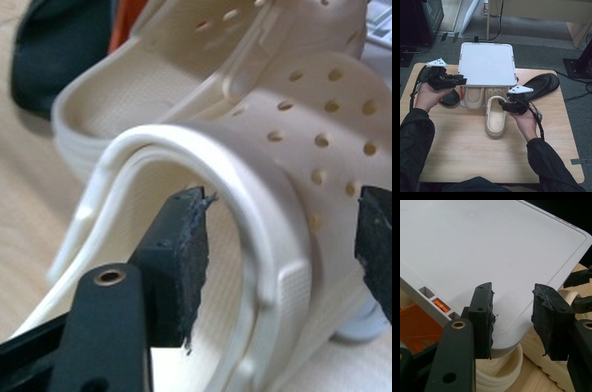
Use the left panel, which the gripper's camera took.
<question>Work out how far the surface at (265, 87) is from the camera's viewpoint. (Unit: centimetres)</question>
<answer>Approx. 20.0 centimetres</answer>
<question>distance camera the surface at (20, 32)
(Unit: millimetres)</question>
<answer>Approx. 317 millimetres</answer>
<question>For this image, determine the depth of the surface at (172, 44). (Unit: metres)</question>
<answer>Approx. 0.244 metres</answer>
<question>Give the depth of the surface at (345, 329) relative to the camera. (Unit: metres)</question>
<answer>Approx. 0.163 metres</answer>
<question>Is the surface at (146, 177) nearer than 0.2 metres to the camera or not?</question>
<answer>Yes</answer>
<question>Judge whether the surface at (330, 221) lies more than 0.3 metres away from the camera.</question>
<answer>No</answer>
